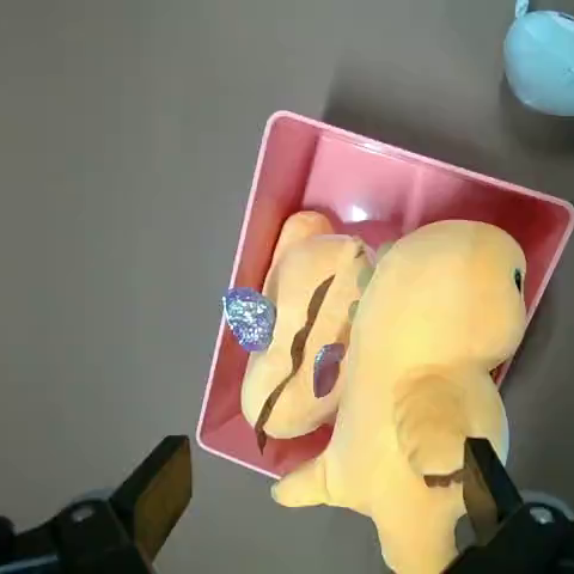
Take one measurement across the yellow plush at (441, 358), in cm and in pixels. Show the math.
True size ~ 21.8 cm
Opposite edges: (369, 515), (501, 231)
Size in pixels = sqrt((501 - 369)**2 + (515 - 231)**2) = 313 px
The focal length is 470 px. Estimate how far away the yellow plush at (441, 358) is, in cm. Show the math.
Depth = focal length * true size / size in pixels = 470 * 21.8 / 313 = 32.7 cm
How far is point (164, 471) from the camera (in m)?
0.121
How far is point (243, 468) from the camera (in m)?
0.573
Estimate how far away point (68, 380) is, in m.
0.590
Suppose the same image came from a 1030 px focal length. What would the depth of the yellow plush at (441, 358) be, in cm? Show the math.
Depth = focal length * true size / size in pixels = 1030 * 21.8 / 313 = 71.7 cm
